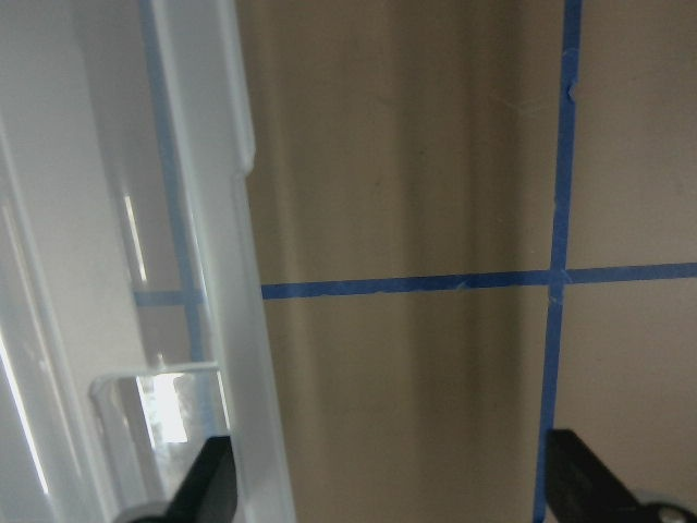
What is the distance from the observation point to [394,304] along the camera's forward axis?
1.091 feet

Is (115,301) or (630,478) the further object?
(630,478)

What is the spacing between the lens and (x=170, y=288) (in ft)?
1.072

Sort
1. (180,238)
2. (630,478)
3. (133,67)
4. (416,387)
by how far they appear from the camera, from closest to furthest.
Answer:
1. (133,67)
2. (180,238)
3. (416,387)
4. (630,478)

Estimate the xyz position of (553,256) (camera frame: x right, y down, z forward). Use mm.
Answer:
(130, -3, 324)

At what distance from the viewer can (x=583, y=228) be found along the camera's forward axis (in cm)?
31.9

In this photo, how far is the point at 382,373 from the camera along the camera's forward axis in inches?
13.64

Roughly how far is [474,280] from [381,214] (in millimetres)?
75

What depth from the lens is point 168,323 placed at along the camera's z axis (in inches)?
13.12

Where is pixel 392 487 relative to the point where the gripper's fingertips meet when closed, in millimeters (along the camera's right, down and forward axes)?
(19, 109, 213)

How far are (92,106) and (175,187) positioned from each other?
6.5 centimetres

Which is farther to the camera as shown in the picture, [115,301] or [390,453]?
[390,453]

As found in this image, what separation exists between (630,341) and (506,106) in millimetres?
180

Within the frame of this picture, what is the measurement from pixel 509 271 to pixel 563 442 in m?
0.202

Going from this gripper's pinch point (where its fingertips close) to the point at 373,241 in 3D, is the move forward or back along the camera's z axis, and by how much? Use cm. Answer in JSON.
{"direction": "forward", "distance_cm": 16.0}

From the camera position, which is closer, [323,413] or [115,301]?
[115,301]

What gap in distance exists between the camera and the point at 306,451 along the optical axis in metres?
0.364

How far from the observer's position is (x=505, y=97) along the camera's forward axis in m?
0.296

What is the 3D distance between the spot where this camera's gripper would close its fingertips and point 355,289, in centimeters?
17.4

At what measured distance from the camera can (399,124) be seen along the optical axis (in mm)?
300

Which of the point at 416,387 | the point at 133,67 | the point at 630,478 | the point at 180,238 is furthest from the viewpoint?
the point at 630,478

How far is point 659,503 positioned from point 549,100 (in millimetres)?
246

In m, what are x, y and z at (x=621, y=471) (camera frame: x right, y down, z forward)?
(0.199, 0.154, 0.371)

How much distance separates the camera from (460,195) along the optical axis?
313mm

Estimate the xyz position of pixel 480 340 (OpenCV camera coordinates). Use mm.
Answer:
(87, 53, 340)

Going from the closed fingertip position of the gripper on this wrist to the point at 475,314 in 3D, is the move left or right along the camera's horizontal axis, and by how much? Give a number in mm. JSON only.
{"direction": "right", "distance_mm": 71}

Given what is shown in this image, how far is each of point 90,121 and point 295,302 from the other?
6.42 inches
